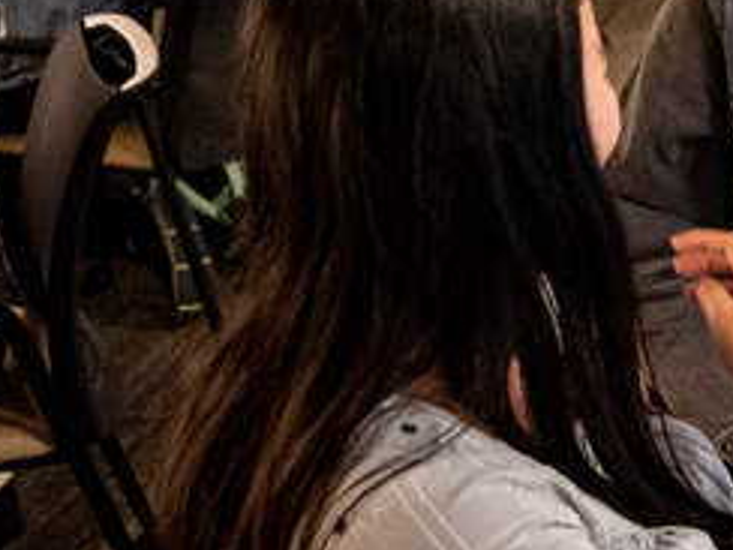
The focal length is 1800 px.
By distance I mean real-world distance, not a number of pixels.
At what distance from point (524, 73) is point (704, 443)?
1.37ft

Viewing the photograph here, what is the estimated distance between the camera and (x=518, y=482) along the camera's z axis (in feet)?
3.05

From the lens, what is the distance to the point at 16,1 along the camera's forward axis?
3.37 meters

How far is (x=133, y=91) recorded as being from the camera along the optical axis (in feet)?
6.78

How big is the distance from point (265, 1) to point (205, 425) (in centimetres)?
23

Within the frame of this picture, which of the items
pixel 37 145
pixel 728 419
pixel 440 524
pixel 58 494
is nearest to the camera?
pixel 440 524

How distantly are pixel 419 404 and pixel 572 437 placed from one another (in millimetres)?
108

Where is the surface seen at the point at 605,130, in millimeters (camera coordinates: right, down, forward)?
(138, -84, 1041)

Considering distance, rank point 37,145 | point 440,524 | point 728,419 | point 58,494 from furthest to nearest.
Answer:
point 58,494
point 37,145
point 728,419
point 440,524

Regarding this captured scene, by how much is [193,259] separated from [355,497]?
2.23 meters

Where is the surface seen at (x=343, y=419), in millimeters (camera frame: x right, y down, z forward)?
(-10, 74, 944)

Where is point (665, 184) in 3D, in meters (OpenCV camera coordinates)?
(0.29, -0.09, 1.71)

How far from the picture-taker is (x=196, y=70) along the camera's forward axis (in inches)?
117

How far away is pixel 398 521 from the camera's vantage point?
35.5 inches

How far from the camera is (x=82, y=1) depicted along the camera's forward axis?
11.1 feet

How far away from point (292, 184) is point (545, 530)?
22 centimetres

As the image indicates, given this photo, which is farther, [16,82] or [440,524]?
[16,82]

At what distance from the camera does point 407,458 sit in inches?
36.3

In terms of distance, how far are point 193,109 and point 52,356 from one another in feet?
3.35

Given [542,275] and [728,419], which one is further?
[728,419]

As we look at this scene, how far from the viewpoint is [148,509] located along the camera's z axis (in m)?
2.50

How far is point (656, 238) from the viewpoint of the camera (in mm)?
1680

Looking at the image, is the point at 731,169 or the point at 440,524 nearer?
the point at 440,524
